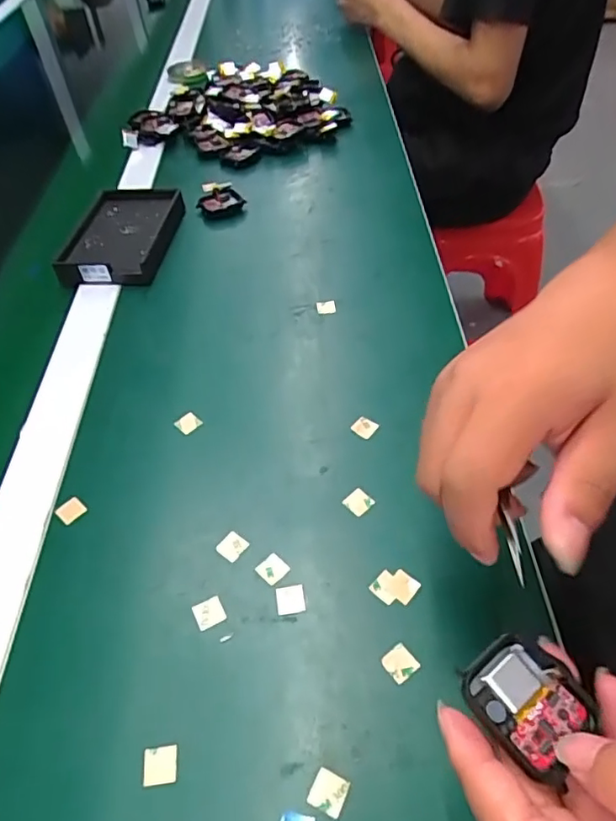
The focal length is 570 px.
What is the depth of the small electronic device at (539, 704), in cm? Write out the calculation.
Opposite edges: (461, 674), (567, 780)
Real span ≈ 5.4 cm
Span in the image = √((567 − 461)² + (780 − 674)²) = 150 px
Depth = focal length × real span / span in the image = 570 × 5.4 / 150 = 20.5 cm
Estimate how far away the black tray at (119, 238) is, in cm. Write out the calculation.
Opposite edges: (60, 282), (179, 190)
Real span ≈ 15.0 cm
Span in the image = √((179 − 60)² + (282 − 190)²) = 150 px
Depth = focal length × real span / span in the image = 570 × 15.0 / 150 = 57.0 cm
